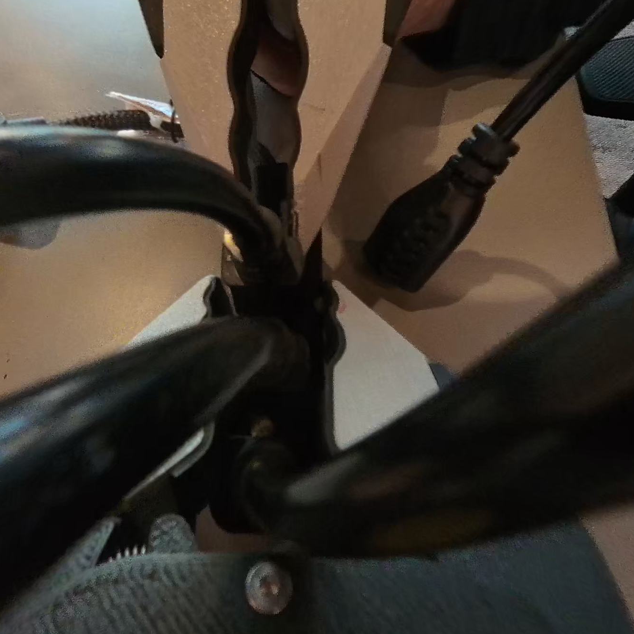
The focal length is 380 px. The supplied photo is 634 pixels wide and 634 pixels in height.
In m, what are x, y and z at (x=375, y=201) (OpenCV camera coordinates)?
(0.028, -0.058, 0.198)

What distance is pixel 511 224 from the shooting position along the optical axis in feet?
0.67

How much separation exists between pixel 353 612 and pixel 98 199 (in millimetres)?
59

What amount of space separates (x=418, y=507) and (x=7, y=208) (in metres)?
0.06

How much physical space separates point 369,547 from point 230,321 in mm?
45

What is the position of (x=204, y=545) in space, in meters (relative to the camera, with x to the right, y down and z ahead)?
(-0.042, 0.083, 0.136)

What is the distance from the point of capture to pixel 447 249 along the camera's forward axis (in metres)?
0.16

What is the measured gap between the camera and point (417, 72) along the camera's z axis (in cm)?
23.3

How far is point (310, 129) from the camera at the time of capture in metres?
0.11

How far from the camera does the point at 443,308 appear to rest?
0.18 m

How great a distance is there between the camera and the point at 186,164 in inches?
2.13

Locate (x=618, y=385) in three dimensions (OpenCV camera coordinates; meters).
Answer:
(0.026, 0.006, 0.036)

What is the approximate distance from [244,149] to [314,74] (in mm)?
29

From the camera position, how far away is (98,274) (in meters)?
0.16

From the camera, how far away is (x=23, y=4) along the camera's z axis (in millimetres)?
211

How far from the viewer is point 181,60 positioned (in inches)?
4.33

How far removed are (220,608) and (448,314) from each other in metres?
0.16

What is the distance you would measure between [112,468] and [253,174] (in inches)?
3.95
